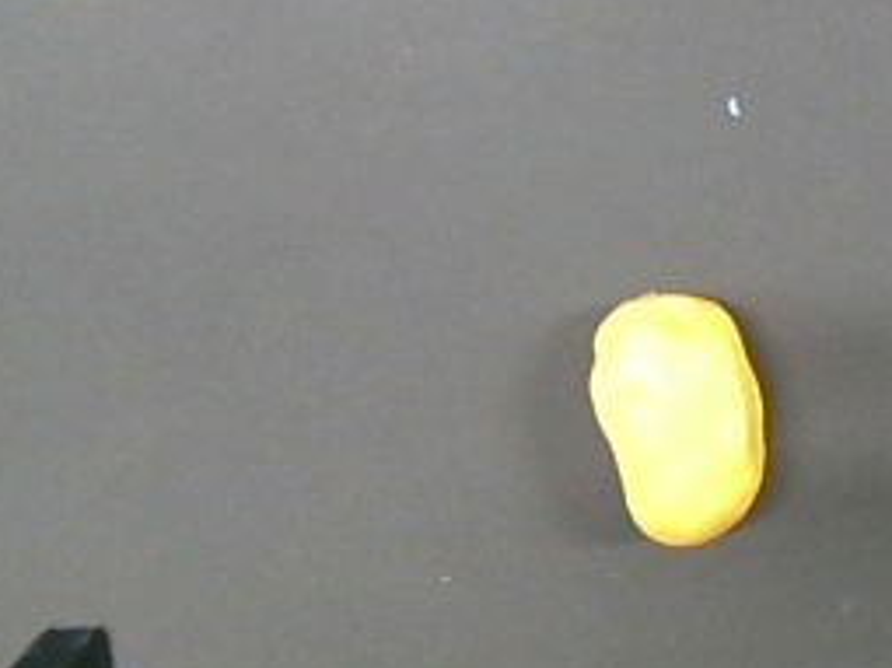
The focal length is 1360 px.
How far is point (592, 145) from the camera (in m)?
0.529
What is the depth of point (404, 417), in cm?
54.6
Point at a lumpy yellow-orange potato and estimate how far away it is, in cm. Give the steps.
Position in the image: (673, 375)
Endpoints: (643, 299), (721, 531)
Size in the image = sqrt((721 - 643)^2 + (531 - 299)^2) = 245 px
Actual size ≈ 9.1 cm
Depth = focal length * actual size / size in the image = 1360 * 9.1 / 245 = 50.5 cm
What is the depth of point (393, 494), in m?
0.549
